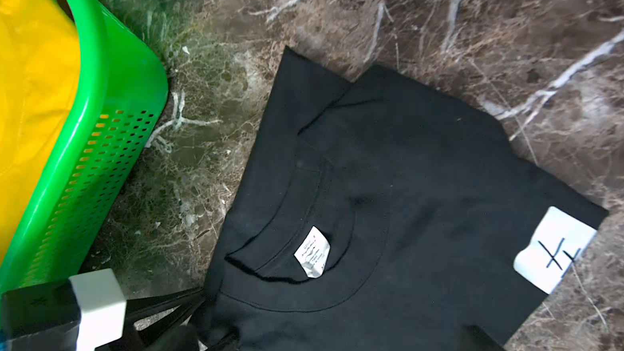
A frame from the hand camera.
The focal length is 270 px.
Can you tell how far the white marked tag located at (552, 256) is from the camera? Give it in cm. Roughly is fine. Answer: 18 centimeters
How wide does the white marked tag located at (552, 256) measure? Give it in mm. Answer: 30 millimeters
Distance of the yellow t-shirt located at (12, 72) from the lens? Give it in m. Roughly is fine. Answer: 0.23 meters
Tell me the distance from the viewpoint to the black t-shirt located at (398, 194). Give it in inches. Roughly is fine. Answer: 8 inches
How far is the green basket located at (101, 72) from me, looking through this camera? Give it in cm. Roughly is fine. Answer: 16 centimeters
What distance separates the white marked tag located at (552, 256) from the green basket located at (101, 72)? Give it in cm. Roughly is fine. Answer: 30 centimeters
